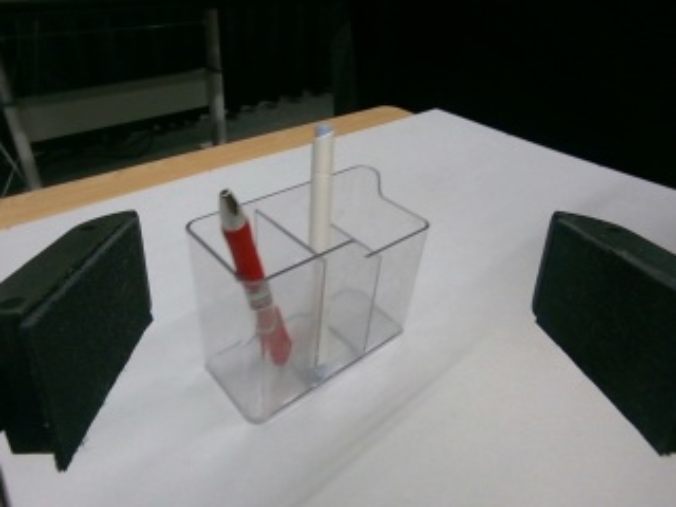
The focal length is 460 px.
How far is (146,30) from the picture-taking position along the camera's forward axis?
6.368 feet

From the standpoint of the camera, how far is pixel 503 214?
1.552 feet

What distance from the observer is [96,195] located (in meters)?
0.477

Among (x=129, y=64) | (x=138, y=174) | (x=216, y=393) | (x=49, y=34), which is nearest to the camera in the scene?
(x=216, y=393)

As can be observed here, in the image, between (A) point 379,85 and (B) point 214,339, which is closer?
(B) point 214,339

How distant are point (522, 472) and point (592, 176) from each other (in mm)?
428

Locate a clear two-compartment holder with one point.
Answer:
(336, 307)

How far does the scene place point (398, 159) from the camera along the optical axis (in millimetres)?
569

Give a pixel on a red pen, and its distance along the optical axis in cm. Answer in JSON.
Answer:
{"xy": [252, 275], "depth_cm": 20.0}

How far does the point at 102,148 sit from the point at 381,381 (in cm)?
223.2

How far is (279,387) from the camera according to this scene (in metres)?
0.252

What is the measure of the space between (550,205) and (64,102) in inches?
65.61

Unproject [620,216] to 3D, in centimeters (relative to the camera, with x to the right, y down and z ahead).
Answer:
(28.6, -3.8, 48.4)

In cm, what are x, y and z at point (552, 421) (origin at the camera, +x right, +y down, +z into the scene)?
(12.4, 9.8, 27.4)

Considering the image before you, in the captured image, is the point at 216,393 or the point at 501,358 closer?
the point at 216,393

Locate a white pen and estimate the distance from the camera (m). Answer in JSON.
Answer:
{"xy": [320, 184], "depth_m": 0.266}

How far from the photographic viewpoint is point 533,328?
33.8 centimetres

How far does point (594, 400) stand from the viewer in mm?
289

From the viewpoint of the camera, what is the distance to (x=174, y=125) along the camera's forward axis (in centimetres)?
235.6
